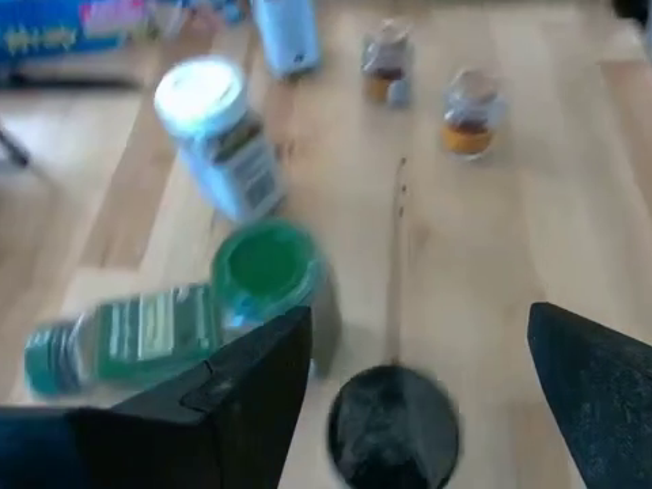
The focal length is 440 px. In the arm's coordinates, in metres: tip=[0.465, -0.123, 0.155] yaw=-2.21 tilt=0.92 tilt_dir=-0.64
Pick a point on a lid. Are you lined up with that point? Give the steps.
Lid: pixel (393, 428)
Where the gripper would land if it went straight down: (406, 377)
Gap right in the picture ≈ -0.004 m
Gap up in the picture ≈ -0.016 m
Picture right, in the arm's axes = (cos(yaw), sin(yaw)) = (cos(-2.21), sin(-2.21)) = (-0.597, -0.803)
Picture up, in the arm's axes = (-sin(yaw), cos(yaw)) = (0.803, -0.597)
Move = gap right * picture right + gap up * picture up = -0.004 * (-0.597, -0.803) + (-0.016) * (0.803, -0.597) = (-0.010, 0.013) m
New position = tip + move = (0.465, -0.123) + (-0.010, 0.013) = (0.455, -0.110) m
Length of the move = sqrt((-0.010)^2 + 0.013^2) = 0.016 m
Lined up (within 0.02 m)? 0.016 < 0.02, so yes
